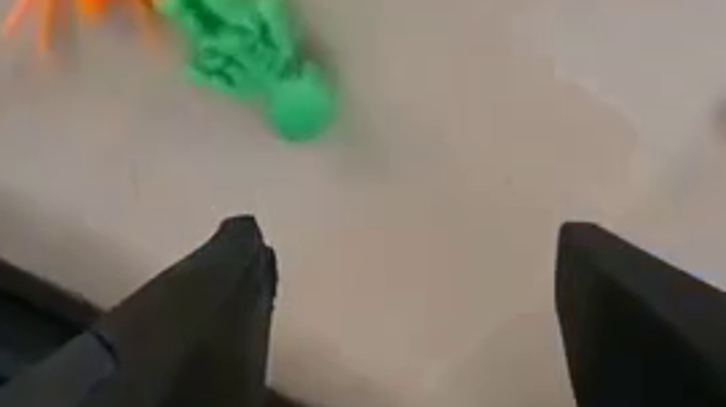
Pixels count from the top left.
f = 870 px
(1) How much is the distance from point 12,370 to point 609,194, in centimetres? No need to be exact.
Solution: 12 centimetres
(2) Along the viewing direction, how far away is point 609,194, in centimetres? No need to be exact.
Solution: 17 centimetres
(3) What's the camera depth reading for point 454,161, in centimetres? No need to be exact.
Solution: 16 centimetres
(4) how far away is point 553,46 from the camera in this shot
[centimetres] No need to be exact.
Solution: 15 centimetres
